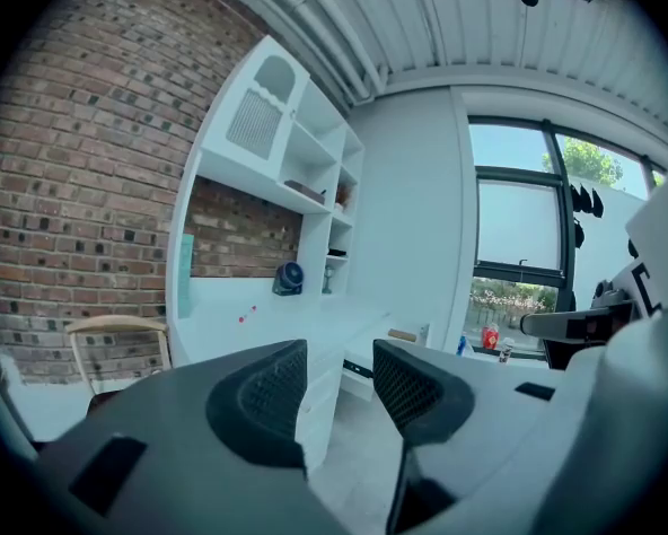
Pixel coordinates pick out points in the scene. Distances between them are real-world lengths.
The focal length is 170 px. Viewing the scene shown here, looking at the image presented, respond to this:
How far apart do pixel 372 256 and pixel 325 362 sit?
36.10 inches

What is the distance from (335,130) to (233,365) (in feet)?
4.215

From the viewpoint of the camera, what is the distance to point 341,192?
1078 mm

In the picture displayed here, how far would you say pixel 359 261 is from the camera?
1.269m

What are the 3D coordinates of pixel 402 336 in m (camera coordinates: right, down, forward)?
(0.358, 0.372, 0.835)

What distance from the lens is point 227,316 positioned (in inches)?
20.18

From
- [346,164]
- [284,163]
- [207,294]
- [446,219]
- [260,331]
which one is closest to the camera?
[260,331]

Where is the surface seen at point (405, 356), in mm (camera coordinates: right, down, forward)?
(33, 42, 71)

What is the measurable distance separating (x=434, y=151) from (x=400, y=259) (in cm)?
87.1

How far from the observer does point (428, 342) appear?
587 millimetres

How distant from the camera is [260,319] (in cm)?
55.2

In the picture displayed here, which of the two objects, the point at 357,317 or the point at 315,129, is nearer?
the point at 357,317

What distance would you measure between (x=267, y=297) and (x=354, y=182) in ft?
3.144

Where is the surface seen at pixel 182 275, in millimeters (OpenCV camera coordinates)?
(-434, 30, 399)

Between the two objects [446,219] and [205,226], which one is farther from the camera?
[446,219]

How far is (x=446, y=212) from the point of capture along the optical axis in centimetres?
97.9

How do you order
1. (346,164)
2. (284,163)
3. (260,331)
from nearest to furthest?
1. (260,331)
2. (284,163)
3. (346,164)

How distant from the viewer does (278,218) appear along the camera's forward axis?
100.6 centimetres

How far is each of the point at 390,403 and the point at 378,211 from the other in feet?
4.174

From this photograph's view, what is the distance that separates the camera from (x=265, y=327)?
1.655 feet

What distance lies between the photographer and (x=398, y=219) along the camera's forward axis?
113.6cm

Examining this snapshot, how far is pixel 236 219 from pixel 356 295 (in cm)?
91.7

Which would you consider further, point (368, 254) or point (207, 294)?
point (368, 254)
